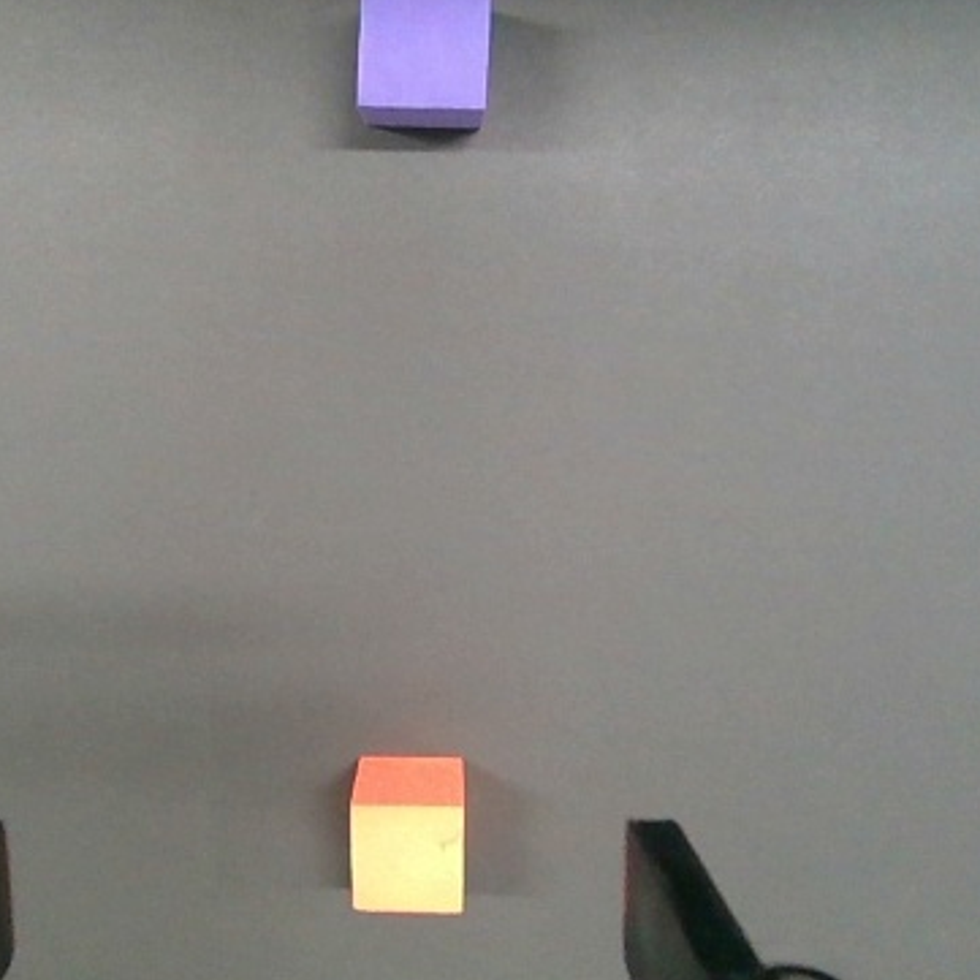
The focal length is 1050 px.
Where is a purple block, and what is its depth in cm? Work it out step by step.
Location: (422, 23)
Edges: (358, 48), (486, 53)
Size in pixels = √((486 − 358)² + (53 − 48)²) = 128 px
Actual size ≈ 6.0 cm
Depth = focal length × actual size ÷ size in pixels = 1050 × 6.0 ÷ 128 = 49.2 cm
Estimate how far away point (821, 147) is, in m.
0.537
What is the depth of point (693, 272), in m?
0.553
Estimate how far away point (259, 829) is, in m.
0.630
